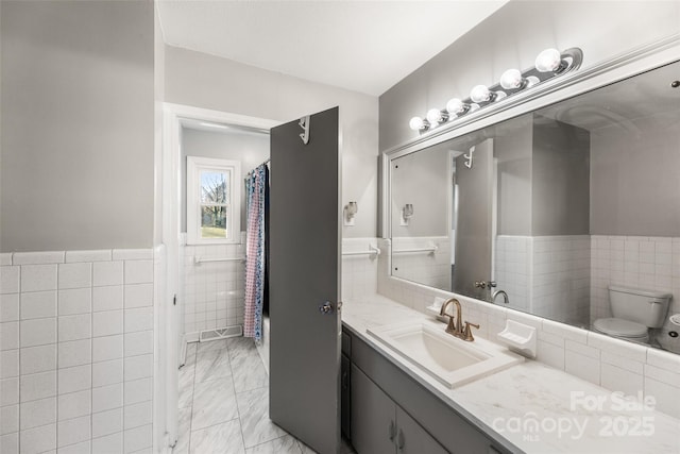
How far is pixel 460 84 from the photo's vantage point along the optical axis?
61.6 inches

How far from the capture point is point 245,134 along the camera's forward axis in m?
3.21

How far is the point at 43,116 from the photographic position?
1.13 m

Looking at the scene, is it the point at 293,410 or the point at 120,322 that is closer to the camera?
the point at 120,322

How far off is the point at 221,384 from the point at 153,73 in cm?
227

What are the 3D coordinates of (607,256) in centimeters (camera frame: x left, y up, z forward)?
(-103, -11, 100)

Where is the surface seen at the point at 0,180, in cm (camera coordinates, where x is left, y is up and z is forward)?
(141, 19, 108)

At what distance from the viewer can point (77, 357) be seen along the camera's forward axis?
1177 mm

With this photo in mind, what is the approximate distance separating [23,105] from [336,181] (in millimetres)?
1384

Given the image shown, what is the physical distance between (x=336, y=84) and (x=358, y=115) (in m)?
0.30

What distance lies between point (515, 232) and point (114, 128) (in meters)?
2.02

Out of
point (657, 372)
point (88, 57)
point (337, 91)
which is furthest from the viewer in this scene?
point (337, 91)

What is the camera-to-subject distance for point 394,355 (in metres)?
1.19

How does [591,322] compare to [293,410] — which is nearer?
[591,322]

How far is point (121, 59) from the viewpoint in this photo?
1248 mm

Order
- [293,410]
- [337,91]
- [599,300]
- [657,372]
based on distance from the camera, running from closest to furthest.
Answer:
[657,372] < [599,300] < [293,410] < [337,91]

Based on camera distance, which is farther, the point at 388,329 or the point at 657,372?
the point at 388,329

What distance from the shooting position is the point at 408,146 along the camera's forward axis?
1956mm

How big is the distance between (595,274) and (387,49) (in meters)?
1.66

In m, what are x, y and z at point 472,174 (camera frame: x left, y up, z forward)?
(-0.79, 0.31, 1.55)

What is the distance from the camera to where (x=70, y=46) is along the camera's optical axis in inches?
46.0

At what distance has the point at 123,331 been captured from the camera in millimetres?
1252

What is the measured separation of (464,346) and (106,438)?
1753 mm
